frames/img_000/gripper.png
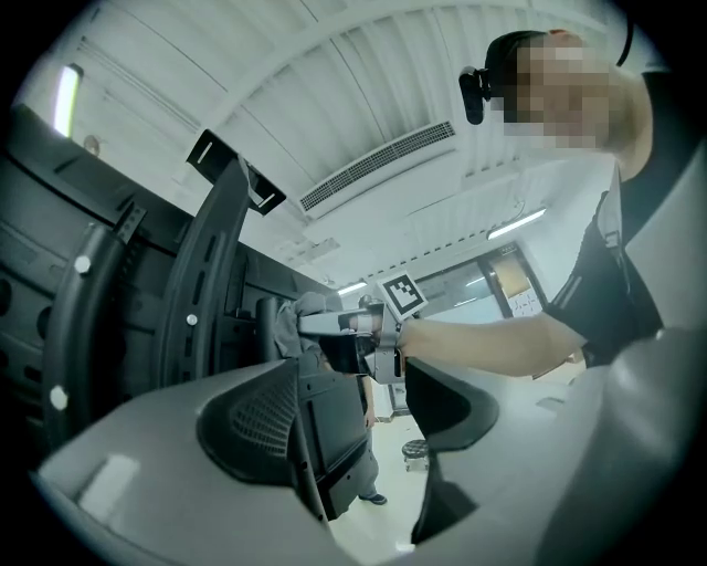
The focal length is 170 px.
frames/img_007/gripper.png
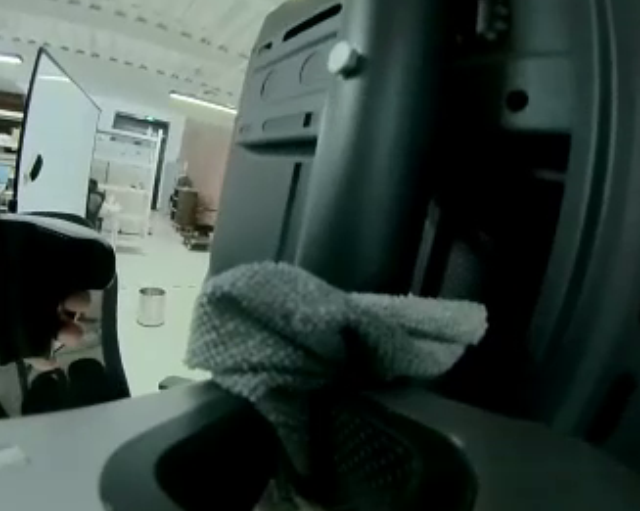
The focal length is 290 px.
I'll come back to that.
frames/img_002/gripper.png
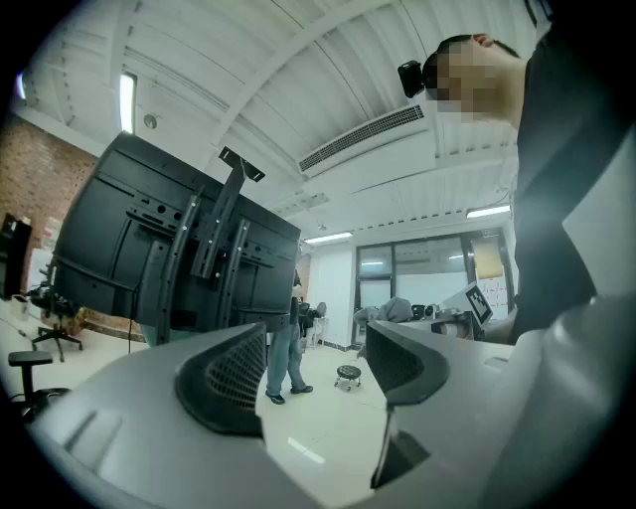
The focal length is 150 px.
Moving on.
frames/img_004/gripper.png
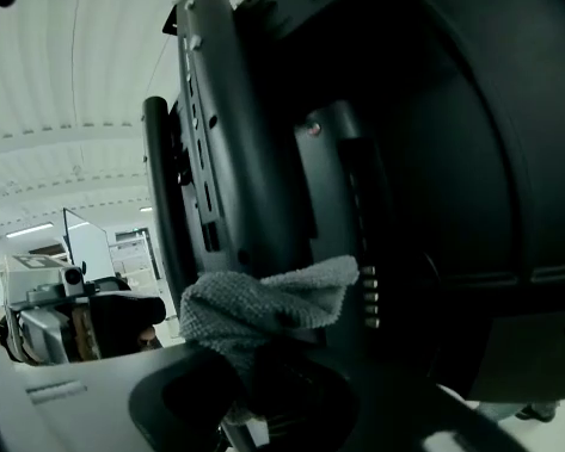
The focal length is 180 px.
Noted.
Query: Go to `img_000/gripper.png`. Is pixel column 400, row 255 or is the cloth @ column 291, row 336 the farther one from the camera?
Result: Pixel column 400, row 255.
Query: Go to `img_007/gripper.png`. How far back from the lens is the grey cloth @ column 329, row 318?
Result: Roughly 0.09m.
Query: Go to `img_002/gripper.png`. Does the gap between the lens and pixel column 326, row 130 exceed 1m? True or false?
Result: True.
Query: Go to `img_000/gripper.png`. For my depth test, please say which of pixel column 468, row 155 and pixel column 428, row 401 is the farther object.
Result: Pixel column 468, row 155.
